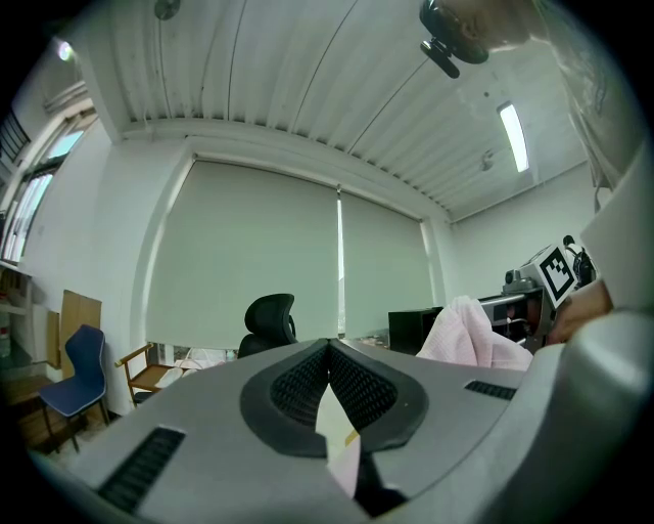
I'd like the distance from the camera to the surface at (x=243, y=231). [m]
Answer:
1.32 metres
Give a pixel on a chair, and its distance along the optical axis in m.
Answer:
(x=269, y=319), 0.46 metres
